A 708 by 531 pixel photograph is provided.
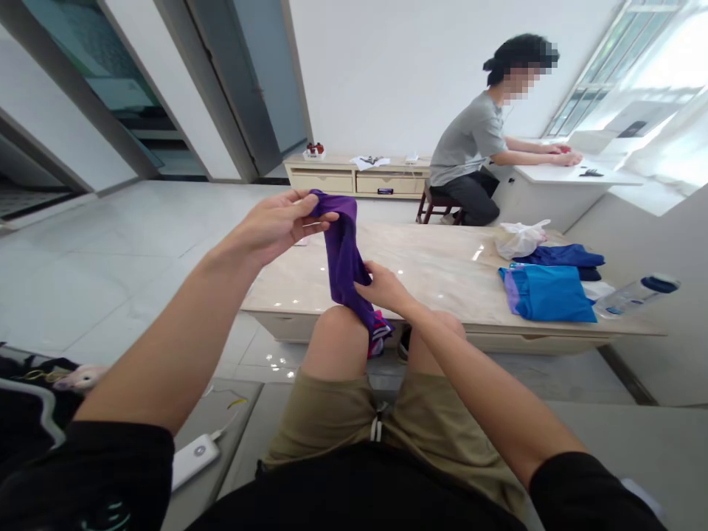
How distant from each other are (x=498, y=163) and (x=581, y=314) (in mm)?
1039

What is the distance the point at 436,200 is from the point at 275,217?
4.795 ft

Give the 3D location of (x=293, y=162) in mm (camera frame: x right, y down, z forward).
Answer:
(-556, -1265, 2181)

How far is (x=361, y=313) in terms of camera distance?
0.484 metres

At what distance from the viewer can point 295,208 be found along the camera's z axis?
27.6 cm

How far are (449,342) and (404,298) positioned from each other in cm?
11.1

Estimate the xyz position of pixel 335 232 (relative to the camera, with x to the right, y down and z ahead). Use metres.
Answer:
(-0.030, -0.073, 0.381)

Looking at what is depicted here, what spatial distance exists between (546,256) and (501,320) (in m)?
0.434

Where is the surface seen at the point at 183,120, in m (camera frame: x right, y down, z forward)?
(-1.576, -1.789, 2.248)

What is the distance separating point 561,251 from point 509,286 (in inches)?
13.65

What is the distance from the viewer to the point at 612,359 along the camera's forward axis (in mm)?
967

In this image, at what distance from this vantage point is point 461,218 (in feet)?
5.311

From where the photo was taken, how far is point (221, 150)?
98.46 inches

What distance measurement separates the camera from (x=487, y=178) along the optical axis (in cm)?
138.9

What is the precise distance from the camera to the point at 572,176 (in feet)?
3.306

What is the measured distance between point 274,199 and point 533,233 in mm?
987

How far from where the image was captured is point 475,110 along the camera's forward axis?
3.696ft

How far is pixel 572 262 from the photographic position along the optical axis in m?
0.799
